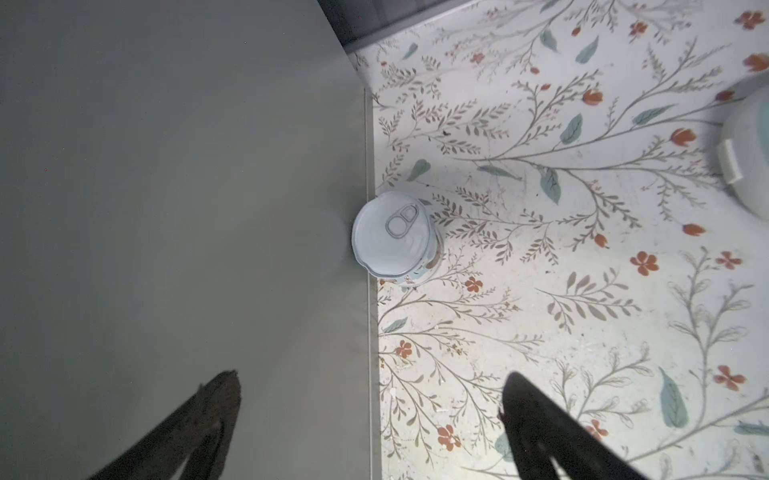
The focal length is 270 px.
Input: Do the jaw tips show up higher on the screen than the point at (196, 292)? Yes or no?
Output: No.
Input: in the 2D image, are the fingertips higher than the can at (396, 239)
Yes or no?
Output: No.
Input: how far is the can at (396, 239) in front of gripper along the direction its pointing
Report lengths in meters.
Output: Something like 0.147 meters.
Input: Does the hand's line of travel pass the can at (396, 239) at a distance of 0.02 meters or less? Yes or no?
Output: no
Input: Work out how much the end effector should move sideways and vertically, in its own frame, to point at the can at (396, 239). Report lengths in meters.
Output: Shift 0.025 meters to the right and 0.022 meters down.
